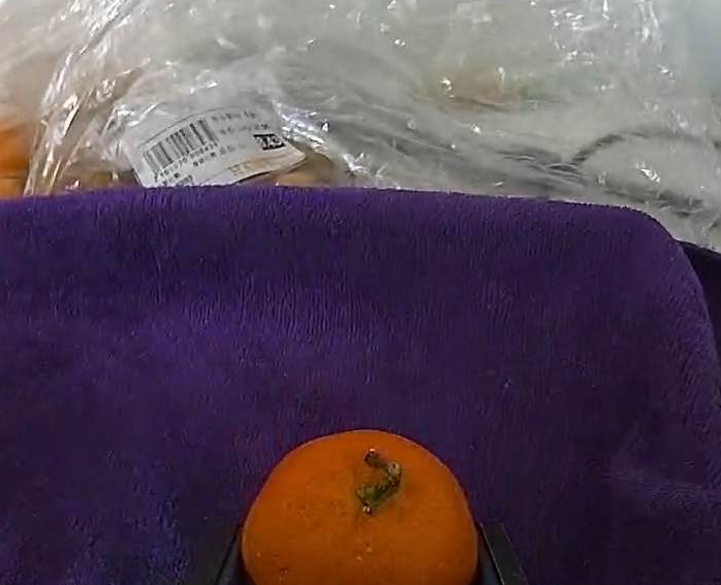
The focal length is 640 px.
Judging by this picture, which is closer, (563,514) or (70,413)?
(563,514)

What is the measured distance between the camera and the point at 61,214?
175 mm

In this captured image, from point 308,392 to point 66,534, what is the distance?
0.069 meters

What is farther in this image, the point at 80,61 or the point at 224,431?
the point at 80,61

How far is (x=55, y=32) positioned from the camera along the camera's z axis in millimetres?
237

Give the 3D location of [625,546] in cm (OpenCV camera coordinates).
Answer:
(5.3, 4.9, 11.1)

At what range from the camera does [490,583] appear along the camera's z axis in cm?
9.1

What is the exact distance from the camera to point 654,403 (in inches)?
4.83

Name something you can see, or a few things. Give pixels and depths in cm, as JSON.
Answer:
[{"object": "purple towel", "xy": [192, 336], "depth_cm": 17.2}, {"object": "round orange mandarin", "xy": [359, 558], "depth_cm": 9.1}]

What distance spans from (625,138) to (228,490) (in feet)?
0.621

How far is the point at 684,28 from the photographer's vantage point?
0.215 m

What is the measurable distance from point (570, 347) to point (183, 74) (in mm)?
152

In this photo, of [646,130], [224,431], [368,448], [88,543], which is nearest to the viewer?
[368,448]

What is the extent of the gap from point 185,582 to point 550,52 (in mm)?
219

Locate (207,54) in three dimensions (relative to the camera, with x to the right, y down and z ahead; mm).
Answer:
(-53, -85, 210)

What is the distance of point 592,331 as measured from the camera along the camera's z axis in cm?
14.6

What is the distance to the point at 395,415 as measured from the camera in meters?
0.148

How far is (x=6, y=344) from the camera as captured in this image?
17.7 centimetres
